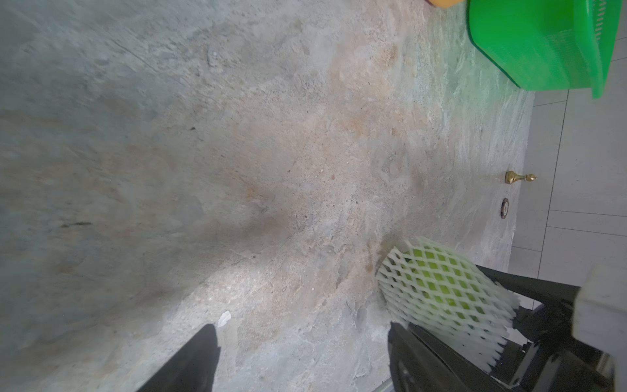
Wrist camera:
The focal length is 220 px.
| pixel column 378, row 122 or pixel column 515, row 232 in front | Pixel column 378, row 122. |
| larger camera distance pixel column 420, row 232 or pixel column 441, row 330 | Pixel column 420, row 232. |
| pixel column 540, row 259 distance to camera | 20.8 inches. |
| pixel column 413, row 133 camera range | 8.6 inches. |
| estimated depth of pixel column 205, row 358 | 3.2 inches. |
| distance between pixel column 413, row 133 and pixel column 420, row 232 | 4.2 inches. |
